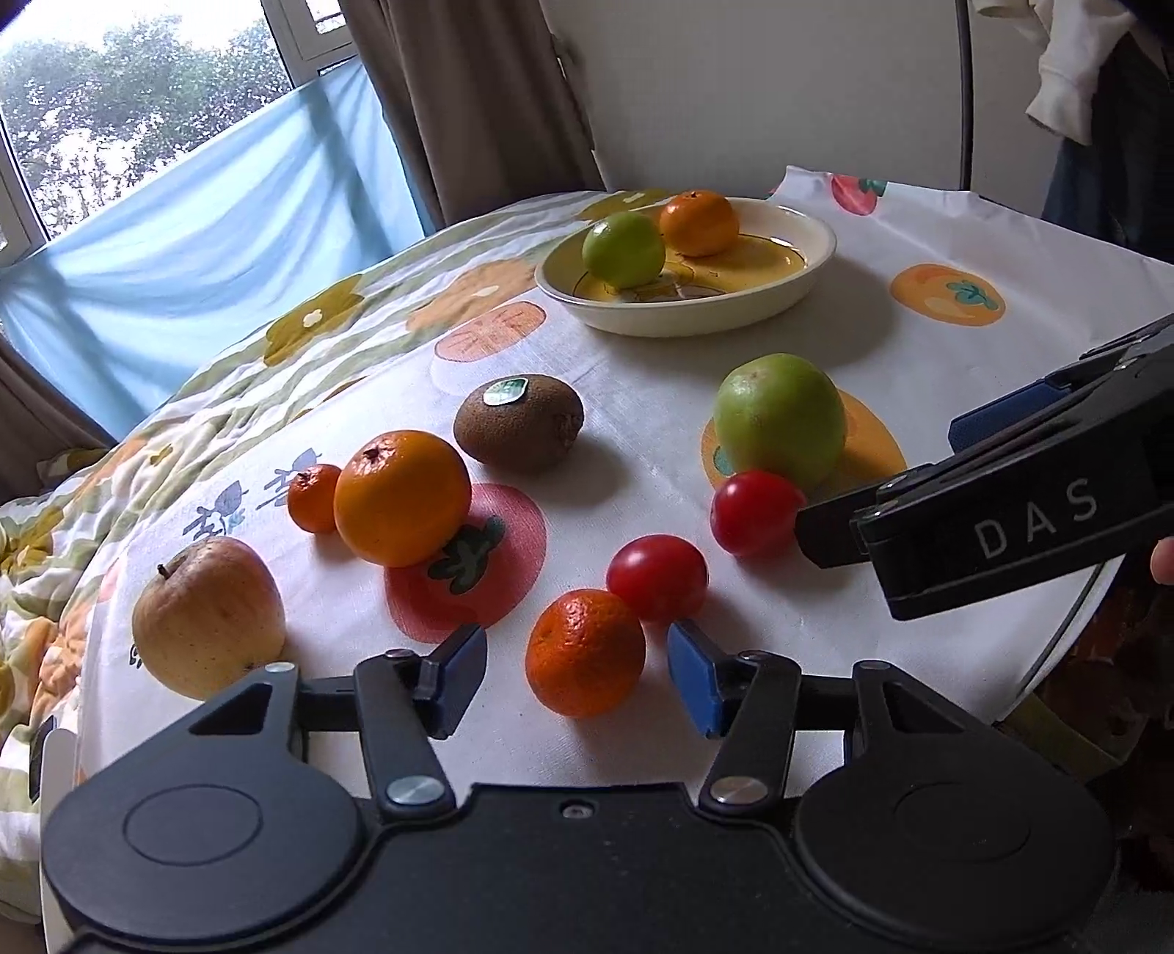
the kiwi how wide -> ~6.1 centimeters
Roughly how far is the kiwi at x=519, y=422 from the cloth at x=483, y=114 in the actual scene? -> ~146.6 centimeters
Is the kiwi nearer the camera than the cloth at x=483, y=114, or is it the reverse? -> The kiwi
